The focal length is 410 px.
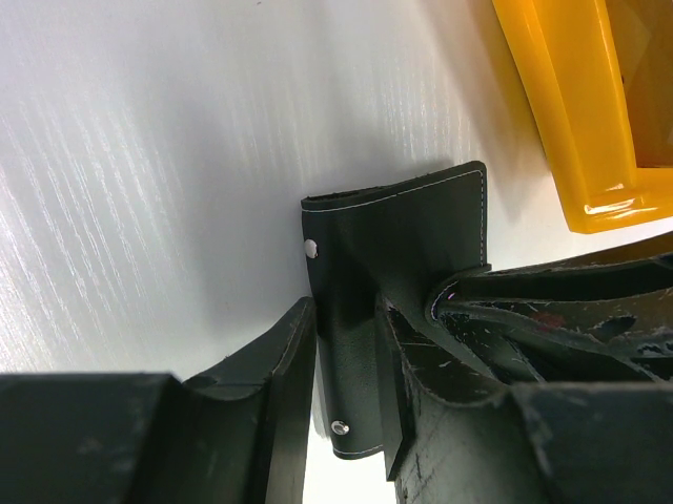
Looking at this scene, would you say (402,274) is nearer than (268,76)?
No

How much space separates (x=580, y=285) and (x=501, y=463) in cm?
10.2

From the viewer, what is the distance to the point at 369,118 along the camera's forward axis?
0.480 feet

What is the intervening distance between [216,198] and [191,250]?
1.8 centimetres

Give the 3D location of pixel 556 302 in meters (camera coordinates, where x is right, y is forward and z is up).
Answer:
(0.058, 0.110, -0.014)

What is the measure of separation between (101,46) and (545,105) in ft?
0.468

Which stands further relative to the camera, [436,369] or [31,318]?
[31,318]

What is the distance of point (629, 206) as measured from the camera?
164mm

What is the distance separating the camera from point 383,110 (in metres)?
0.148

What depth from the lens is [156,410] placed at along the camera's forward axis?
33 millimetres

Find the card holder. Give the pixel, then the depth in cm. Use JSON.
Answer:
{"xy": [404, 225], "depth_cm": 15.0}

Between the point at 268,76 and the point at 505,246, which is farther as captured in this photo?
the point at 505,246

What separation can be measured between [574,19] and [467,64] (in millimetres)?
40

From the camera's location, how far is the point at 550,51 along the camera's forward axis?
137mm

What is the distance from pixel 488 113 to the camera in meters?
0.173

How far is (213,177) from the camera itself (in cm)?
12.5

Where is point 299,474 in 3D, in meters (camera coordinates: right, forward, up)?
(-0.010, 0.099, -0.054)

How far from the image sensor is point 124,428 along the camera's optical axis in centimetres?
3.1
